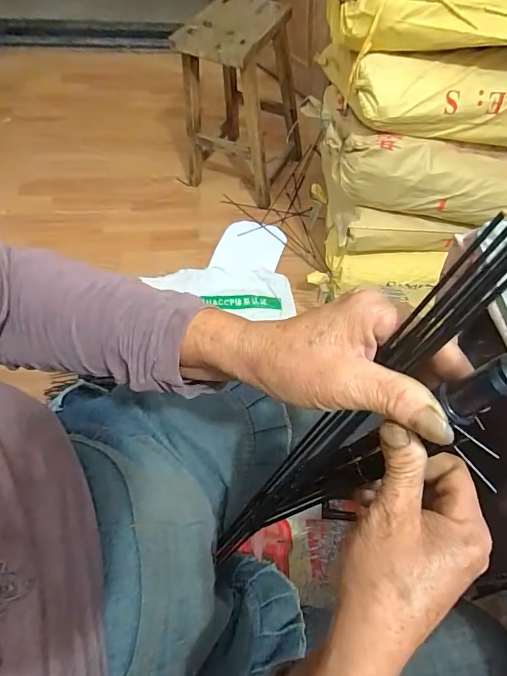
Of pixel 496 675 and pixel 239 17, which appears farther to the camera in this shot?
pixel 239 17

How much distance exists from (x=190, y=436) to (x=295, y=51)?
2.203 m

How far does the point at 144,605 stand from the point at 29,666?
0.101 meters

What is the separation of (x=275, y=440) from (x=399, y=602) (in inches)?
12.05

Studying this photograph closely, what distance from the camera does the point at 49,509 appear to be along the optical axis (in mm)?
241

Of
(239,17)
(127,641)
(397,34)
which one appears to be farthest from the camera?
(239,17)

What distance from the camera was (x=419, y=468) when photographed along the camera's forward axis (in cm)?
20.0

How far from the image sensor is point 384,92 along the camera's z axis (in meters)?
0.901

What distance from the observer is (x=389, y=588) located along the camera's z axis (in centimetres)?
17.6

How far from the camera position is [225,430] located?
473mm

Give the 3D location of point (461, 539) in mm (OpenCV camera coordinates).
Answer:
(103, 100, 180)

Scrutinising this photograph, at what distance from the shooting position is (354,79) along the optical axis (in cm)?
91.7

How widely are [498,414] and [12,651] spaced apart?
45.9 cm

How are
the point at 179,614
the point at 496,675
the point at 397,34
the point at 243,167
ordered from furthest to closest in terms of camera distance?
the point at 243,167 → the point at 397,34 → the point at 496,675 → the point at 179,614

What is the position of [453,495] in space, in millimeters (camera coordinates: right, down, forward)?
(108, 84, 197)

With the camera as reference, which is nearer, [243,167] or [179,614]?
[179,614]

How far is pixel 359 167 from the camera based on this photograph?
1040mm

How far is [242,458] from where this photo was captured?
0.479 metres

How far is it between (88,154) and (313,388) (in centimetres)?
216.5

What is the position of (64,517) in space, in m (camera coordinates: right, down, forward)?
(-0.101, 0.103, 0.246)

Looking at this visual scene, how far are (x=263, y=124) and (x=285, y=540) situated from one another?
179.6 centimetres

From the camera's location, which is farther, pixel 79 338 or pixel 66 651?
pixel 79 338

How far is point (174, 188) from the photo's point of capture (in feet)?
6.002
